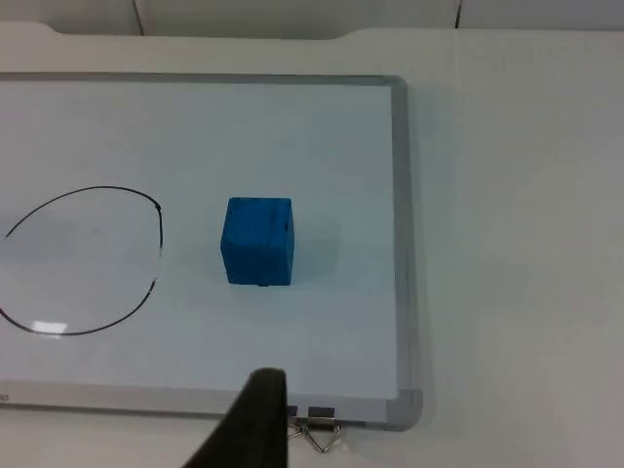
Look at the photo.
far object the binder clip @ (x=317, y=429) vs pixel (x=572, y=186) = Pixel (x=572, y=186).
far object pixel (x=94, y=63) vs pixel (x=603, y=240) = Pixel (x=94, y=63).
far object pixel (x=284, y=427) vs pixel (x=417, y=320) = Pixel (x=417, y=320).
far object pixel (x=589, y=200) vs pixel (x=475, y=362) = Pixel (x=589, y=200).
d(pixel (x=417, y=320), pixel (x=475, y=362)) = 0.050 m.
